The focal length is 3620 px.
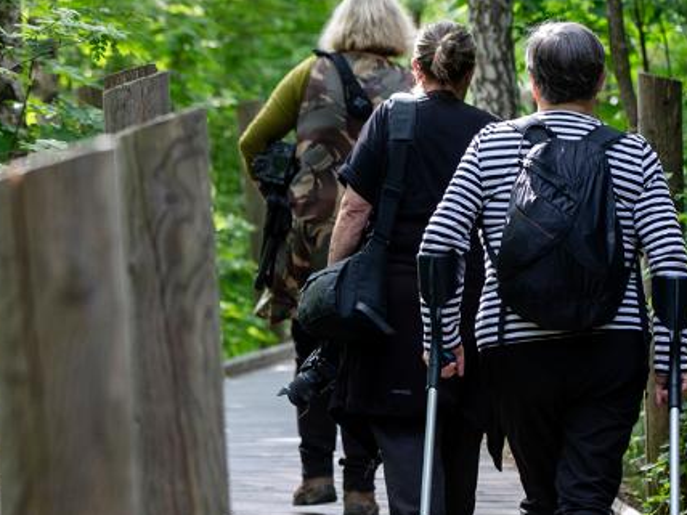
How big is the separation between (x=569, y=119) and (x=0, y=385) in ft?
20.9

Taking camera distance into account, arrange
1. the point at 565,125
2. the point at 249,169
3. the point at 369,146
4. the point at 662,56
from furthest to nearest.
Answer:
the point at 662,56, the point at 249,169, the point at 369,146, the point at 565,125

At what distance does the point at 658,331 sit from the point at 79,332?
7043 millimetres

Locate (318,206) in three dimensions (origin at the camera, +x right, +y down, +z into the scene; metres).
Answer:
(-0.11, -0.23, 15.98)

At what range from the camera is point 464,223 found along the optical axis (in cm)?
1183

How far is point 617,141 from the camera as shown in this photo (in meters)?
11.6

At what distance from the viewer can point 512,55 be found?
2412cm

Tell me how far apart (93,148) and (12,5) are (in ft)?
38.7

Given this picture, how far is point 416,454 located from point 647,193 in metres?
2.87

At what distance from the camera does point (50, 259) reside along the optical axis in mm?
5327

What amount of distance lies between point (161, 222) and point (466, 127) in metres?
6.95

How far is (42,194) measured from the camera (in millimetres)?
5321

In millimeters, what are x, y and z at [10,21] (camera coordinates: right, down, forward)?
(-1579, -1118, 17139)

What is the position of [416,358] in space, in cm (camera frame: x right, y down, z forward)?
(28, 39, 1396)

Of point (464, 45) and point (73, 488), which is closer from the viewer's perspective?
point (73, 488)

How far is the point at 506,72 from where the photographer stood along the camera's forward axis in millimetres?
23910

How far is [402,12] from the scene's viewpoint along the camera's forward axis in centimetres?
1585

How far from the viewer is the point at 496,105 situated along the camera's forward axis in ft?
79.2

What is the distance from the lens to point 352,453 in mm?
17178

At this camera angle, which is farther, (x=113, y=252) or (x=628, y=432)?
(x=628, y=432)

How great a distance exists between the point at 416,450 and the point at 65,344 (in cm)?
886

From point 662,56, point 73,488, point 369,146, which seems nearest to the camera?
point 73,488

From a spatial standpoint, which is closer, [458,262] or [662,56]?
[458,262]
